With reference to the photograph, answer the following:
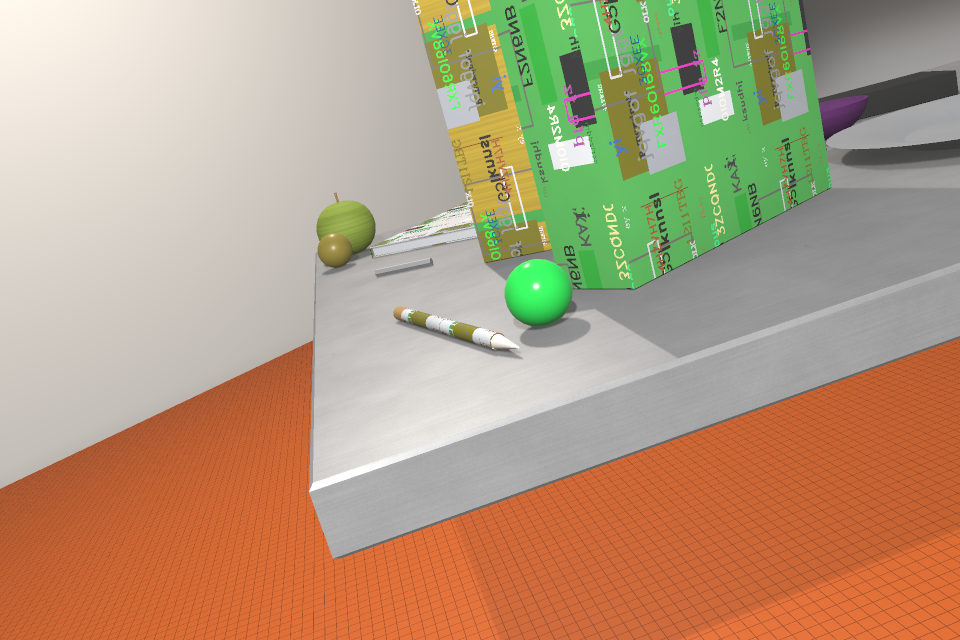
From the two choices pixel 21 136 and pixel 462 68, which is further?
pixel 21 136

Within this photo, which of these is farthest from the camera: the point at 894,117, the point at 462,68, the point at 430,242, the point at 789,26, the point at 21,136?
the point at 21,136

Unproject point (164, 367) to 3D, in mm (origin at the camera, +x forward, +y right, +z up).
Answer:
(3325, -1354, -204)

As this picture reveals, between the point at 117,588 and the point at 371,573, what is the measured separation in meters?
0.690

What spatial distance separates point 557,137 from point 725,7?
12.7 centimetres

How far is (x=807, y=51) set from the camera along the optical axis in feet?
1.543

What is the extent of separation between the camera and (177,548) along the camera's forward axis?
1953 mm

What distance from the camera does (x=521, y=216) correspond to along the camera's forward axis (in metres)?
0.548

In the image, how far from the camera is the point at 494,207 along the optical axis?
0.553 m

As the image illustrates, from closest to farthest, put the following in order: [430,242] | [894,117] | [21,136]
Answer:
[894,117]
[430,242]
[21,136]

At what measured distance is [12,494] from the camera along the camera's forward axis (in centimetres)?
276.3

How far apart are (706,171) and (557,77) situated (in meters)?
0.101

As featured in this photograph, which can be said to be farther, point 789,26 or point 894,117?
point 894,117

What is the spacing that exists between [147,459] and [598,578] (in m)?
1.941

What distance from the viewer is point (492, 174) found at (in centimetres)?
54.5

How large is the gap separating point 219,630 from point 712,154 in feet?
4.813

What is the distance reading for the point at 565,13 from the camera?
0.356 meters

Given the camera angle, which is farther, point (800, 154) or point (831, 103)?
point (831, 103)

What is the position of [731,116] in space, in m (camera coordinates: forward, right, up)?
(0.428, 0.139, 0.112)

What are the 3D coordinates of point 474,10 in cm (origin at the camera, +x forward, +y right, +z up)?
(51.2, -0.4, 20.5)

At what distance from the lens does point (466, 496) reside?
27.2cm

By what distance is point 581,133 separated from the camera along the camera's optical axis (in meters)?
0.376

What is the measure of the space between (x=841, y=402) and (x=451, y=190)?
315.3 cm
